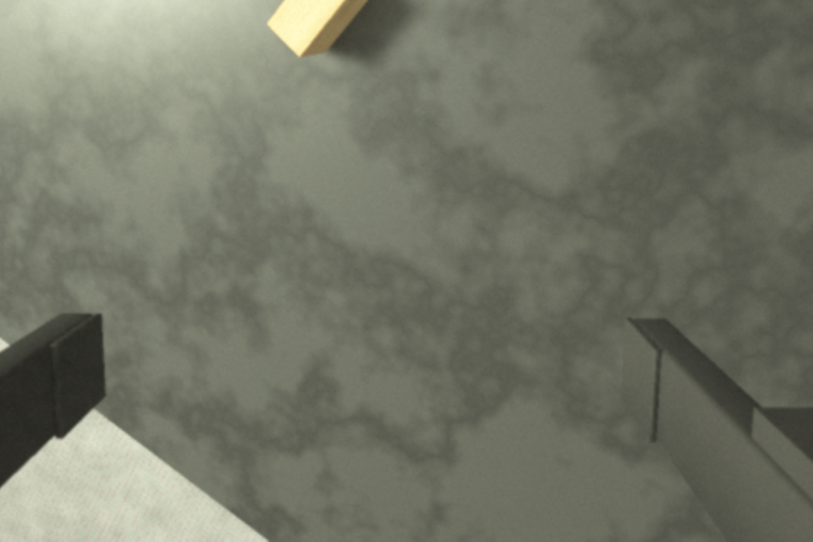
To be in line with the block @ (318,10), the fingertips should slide 1.3 inches to the left.
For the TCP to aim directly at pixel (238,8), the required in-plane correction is 3.1 inches to the left and 3.8 inches up.
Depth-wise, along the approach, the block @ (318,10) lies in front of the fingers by 7.7 inches.
